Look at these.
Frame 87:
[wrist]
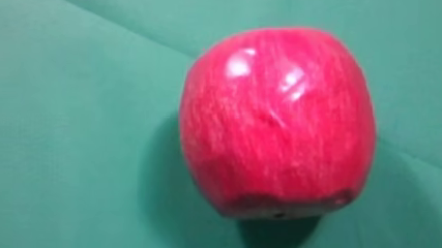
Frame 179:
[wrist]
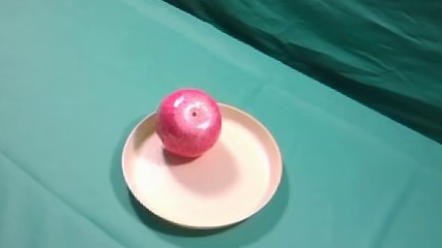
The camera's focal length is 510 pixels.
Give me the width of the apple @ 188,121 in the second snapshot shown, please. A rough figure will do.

3 inches

